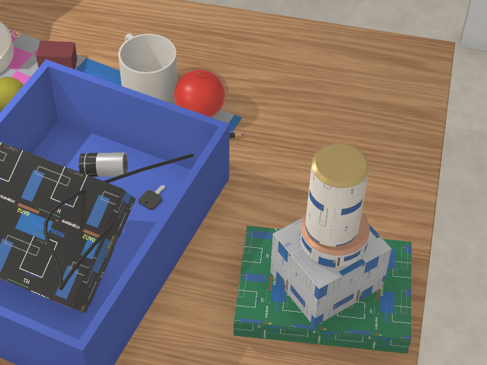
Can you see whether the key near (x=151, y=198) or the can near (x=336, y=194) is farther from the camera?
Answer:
the key
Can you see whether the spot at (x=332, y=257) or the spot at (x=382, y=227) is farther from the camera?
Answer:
the spot at (x=382, y=227)
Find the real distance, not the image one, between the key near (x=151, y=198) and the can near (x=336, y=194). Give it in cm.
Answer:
40 centimetres
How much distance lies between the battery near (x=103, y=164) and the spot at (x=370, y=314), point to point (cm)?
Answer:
41 centimetres
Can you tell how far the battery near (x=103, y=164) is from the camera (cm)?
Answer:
135 centimetres
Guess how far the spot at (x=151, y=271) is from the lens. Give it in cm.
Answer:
130 centimetres
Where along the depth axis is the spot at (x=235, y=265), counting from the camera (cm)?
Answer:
139 centimetres
